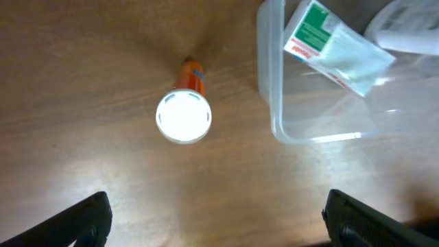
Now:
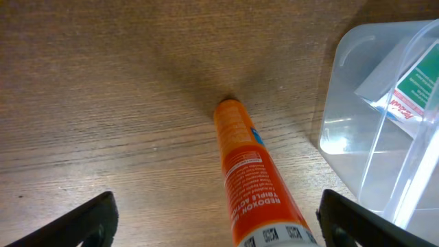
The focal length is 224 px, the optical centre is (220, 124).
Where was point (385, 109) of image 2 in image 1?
[291, 53]
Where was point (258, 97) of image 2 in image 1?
[209, 57]
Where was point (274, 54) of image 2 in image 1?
[214, 25]
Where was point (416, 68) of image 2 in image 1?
[303, 22]
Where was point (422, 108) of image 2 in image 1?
[316, 49]
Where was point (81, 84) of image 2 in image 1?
[87, 58]
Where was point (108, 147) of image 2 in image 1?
[109, 103]
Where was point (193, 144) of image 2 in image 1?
hidden
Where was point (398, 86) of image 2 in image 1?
[294, 36]
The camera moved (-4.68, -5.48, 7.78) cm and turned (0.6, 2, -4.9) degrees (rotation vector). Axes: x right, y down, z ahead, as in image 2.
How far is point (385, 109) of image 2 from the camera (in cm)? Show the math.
Same point in image 1: (291, 53)
Lens distortion: small
Corrected for the turn = (291, 53) rotated by (-0.6, -2, 4.9) degrees = (288, 62)
Disparity in x = 288 - 385 = -97 px
Pixels from centre = 288 - 220 = 68 px
Depth = (focal length × move right - pixels from centre × move ahead) / disparity = (224 × (-4.68) - 68 × 7.78) / (-97) = (-1048.32 - 529.04) / (-97) = -1577.36 / (-97) = 16.3 cm
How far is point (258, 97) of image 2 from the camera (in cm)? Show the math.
Same point in image 1: (209, 57)
Lens distortion: small
Corrected for the turn = (209, 57) rotated by (-0.6, -2, 4.9) degrees = (207, 58)
Disparity in x = 207 - 258 = -51 px
Pixels from centre = 207 - 220 = -13 px
Depth = (focal length × move right - pixels from centre × move ahead) / disparity = (224 × (-4.68) - (-13) × 7.78) / (-51) = (-1048.32 - (-101.14)) / (-51) = -947.18 / (-51) = 18.6 cm
